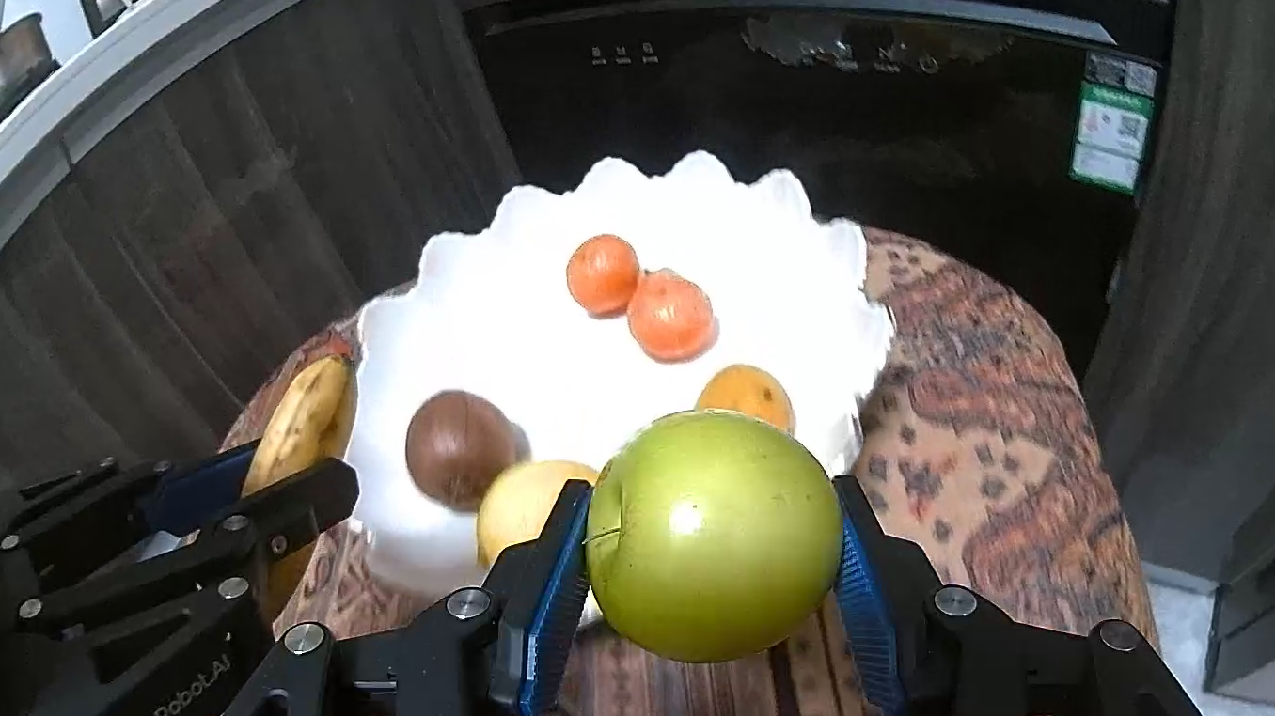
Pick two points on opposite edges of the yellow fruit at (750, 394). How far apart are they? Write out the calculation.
Real span ≈ 3.8 cm
Edge pixels: (708, 383), (791, 405)
Apparent span = √((791 − 708)² + (405 − 383)²) = 86 px
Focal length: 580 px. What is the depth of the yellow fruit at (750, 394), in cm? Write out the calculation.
Distance = focal length × real span / apparent span = 580 × 3.8 / 86 = 25.6 cm
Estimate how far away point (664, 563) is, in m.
0.084
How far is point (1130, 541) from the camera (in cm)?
20.1
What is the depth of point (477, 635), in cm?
6.7
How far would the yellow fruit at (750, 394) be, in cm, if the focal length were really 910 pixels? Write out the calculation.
Distance = focal length × real span / apparent span = 910 × 3.8 / 86 = 40.2 cm
